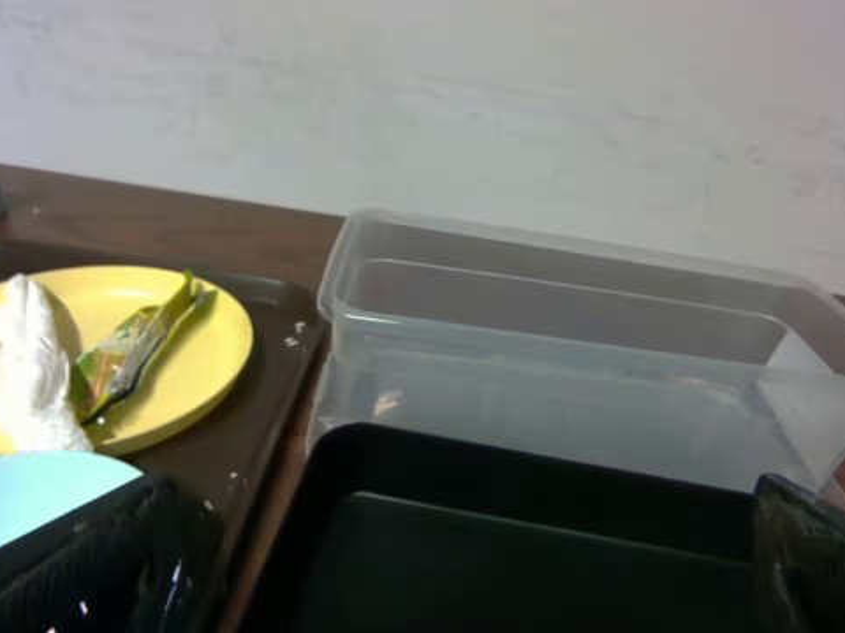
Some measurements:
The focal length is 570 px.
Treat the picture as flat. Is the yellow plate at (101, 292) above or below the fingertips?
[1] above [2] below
1

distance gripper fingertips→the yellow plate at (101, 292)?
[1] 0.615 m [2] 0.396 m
2

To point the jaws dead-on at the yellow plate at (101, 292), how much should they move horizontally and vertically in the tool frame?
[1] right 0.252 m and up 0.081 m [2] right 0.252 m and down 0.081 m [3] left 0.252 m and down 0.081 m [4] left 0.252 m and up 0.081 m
3

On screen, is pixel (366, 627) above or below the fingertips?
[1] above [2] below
2

